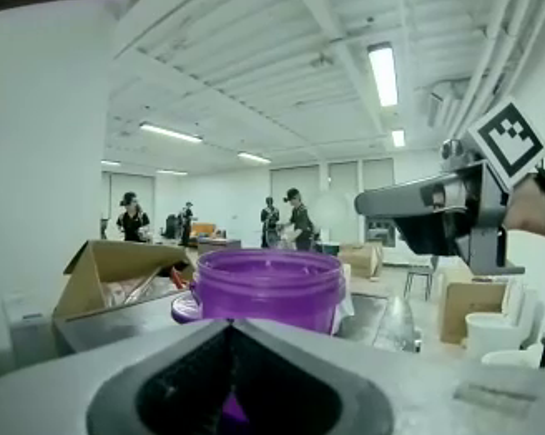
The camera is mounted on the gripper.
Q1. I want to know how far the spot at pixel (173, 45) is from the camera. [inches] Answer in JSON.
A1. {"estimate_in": 73.9}

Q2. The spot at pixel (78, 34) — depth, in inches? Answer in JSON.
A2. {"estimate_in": 36.5}

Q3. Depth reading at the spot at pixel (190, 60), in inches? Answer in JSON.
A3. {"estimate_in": 85.0}

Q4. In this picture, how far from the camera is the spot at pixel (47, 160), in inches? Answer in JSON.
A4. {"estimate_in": 36.3}

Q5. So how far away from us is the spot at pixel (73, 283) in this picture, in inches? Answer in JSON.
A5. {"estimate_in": 29.3}

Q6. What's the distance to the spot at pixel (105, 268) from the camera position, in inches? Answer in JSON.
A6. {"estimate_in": 32.9}

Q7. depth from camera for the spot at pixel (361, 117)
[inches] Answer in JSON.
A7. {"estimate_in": 149.3}

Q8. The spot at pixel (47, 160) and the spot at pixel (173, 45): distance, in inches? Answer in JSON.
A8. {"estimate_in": 65.0}

